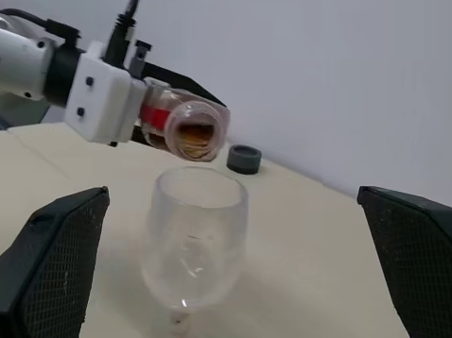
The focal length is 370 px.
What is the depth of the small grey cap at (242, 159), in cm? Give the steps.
Real size ≈ 5.9 cm
Endpoints: (227, 157), (260, 162)
Apparent size = √((260 - 227)² + (162 - 157)²) = 33 px
Distance = focal length × real size / apparent size = 370 × 5.9 / 33 = 66.2 cm
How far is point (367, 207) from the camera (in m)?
0.10
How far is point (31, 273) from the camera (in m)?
0.06
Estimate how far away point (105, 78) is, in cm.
22.5
